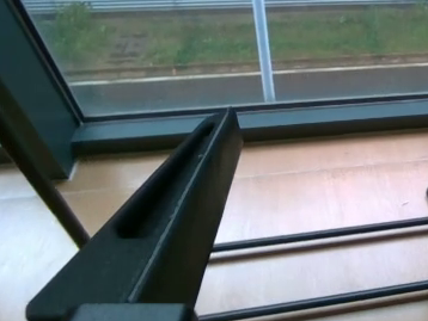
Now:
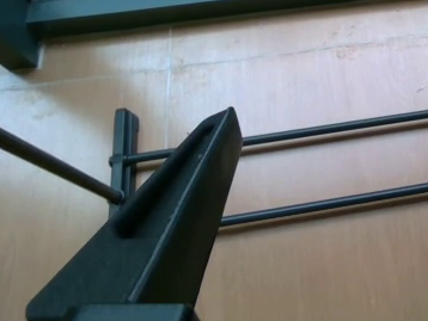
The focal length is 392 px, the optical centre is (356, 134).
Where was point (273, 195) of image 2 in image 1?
[270, 295]
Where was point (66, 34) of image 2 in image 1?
[99, 153]
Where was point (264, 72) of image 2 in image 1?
[269, 187]
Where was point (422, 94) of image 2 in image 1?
[406, 208]
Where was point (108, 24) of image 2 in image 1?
[138, 146]
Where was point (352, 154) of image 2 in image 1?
[344, 258]
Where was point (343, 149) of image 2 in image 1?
[337, 254]
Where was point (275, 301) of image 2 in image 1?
out of view
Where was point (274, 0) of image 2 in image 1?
[281, 131]
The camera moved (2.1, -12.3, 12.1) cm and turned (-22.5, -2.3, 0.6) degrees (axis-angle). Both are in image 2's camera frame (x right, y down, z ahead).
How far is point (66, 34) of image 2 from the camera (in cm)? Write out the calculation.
Same point in image 1: (99, 153)
Lens distortion: small
With the camera's turn undone = (99, 153) rotated by (22.5, 2.3, -0.6) degrees = (106, -2)
Shift in x = 106 - 66 = 40 px
Pixels from centre = 106 - 356 = -250 px
Depth = (focal length · move right - pixels from centre · move ahead) / shift = (392 · 2.1 - (-250) · 12.1) / 40 = (823.2 - (-3025)) / 40 = 3848.2 / 40 = 96.2 cm
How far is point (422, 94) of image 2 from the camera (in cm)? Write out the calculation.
Same point in image 1: (406, 208)
Lens distortion: small
With the camera's turn undone = (406, 208) rotated by (22.5, 2.3, -0.6) degrees = (422, 51)
Shift in y = 51 - 94 = -43 px
Pixels from centre = 51 - 134 = -83 px
Depth = (focal length · move down - pixels from centre · move ahead) / shift = (392 · (-12.3) - (-83) · 12.1) / (-43) = (-4821.6 - (-1004.3)) / (-43) = -3817.3 / (-43) = 88.8 cm
